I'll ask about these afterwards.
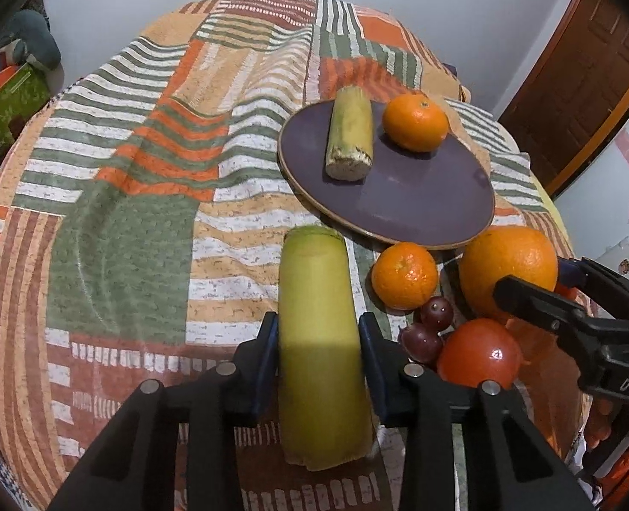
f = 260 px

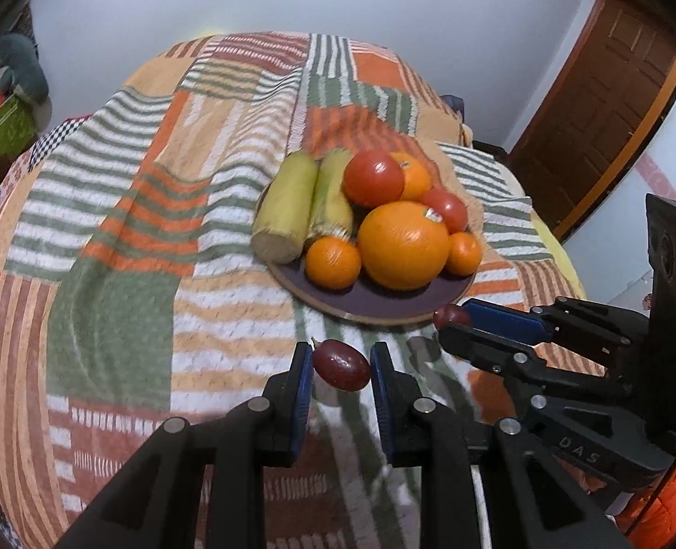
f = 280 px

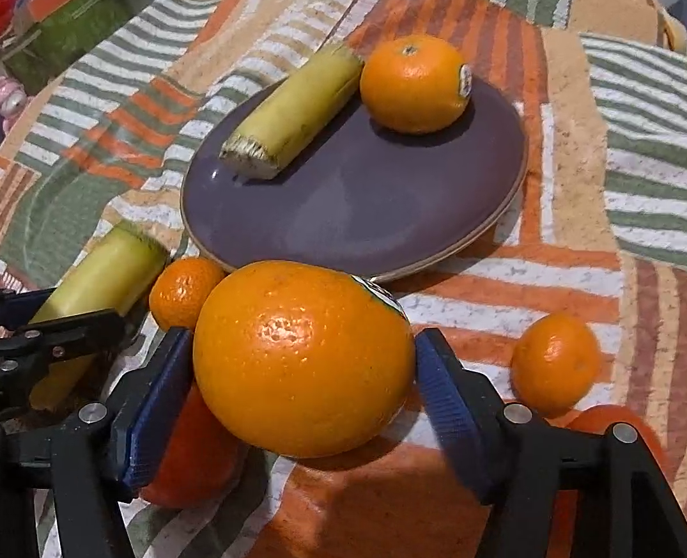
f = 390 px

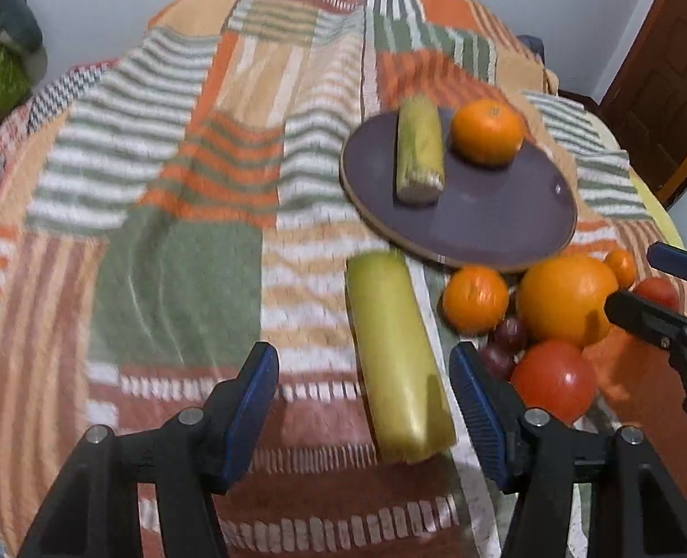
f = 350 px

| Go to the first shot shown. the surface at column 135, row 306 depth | 4.6 inches |
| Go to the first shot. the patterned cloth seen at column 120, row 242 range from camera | 5.1 inches |
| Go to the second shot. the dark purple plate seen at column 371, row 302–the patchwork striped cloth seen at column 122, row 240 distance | 7.8 inches |
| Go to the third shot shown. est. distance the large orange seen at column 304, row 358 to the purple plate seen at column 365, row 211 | 4.5 inches |
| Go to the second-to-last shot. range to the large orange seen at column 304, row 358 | 3.6 inches |
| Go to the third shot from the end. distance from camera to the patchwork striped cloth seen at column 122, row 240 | 6.8 inches |
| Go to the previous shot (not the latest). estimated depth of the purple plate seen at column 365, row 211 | 7.5 inches |
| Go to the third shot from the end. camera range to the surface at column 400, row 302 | 7.9 inches |
